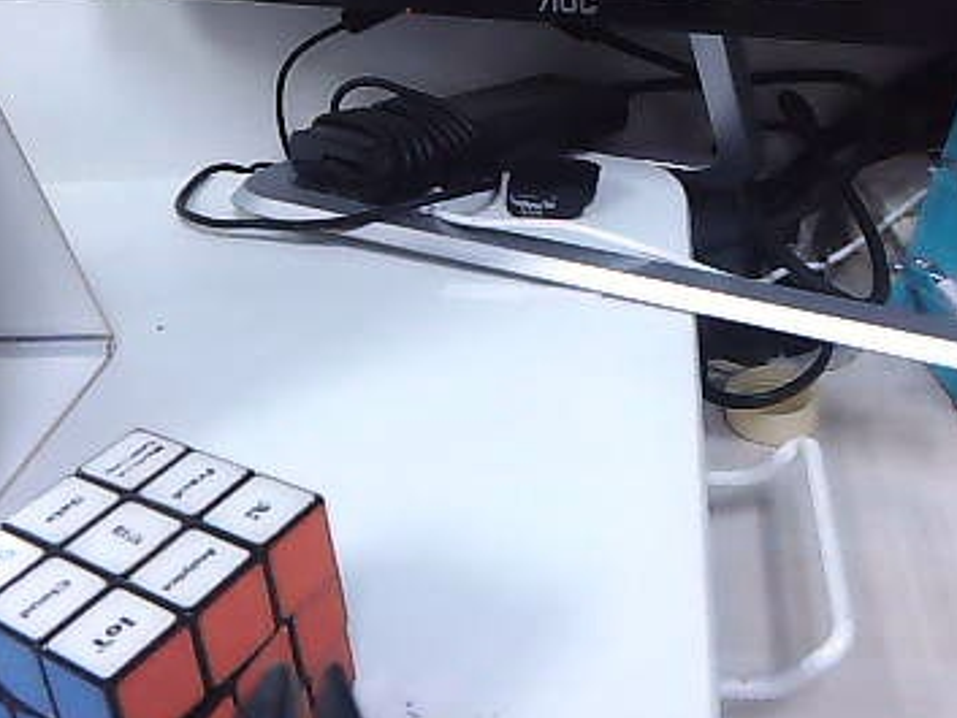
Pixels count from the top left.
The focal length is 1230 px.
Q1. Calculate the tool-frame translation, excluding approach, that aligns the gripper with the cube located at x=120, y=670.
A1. Left 1.7 inches, down 3.8 inches.

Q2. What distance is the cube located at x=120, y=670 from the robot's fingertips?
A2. 5.1 inches.

